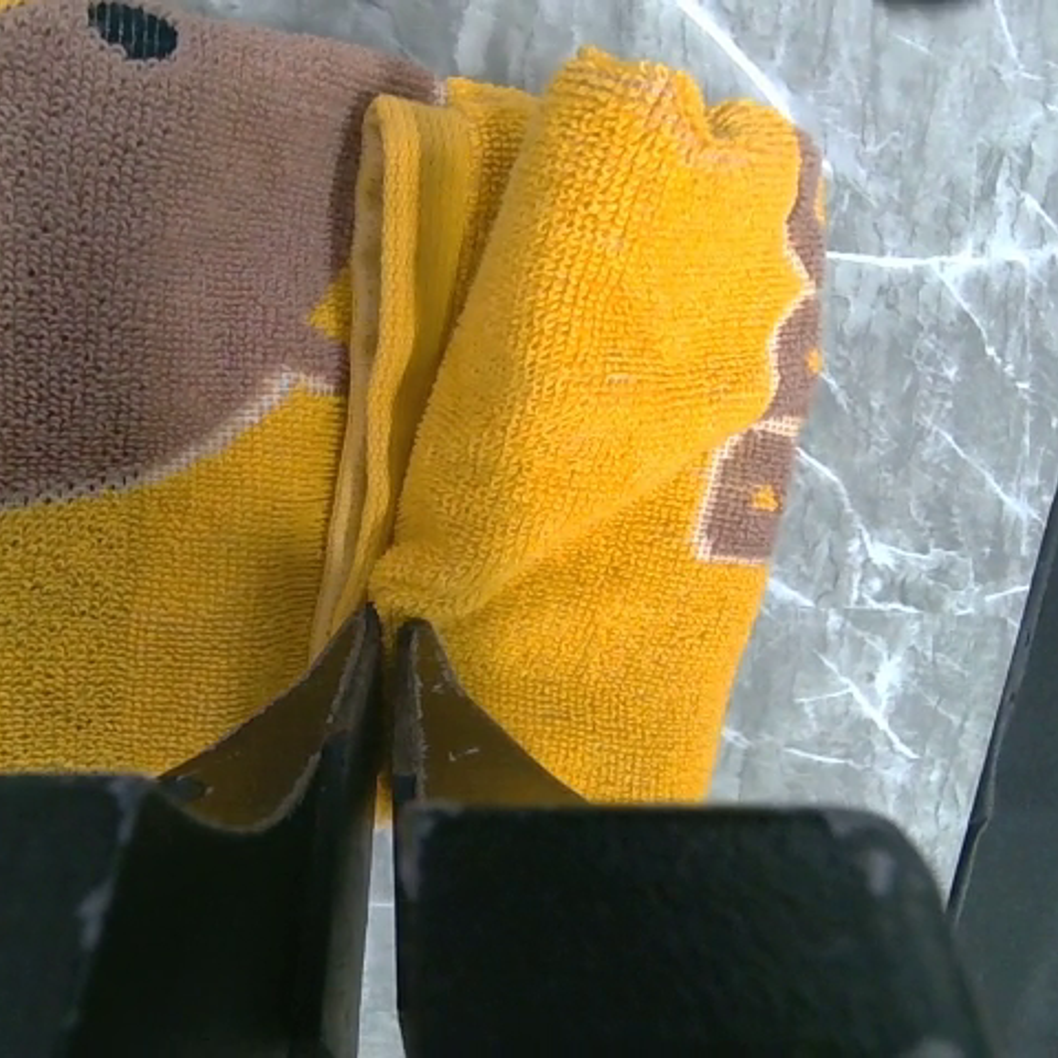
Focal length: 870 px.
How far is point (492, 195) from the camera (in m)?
0.13
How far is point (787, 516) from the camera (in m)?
0.20
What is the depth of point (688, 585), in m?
0.14
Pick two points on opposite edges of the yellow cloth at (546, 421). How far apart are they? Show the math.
Real span ≈ 7.4 cm
Edges: (352, 404), (792, 443)
Span in pixels = sqrt((792 - 352)^2 + (443 - 404)^2) = 442 px
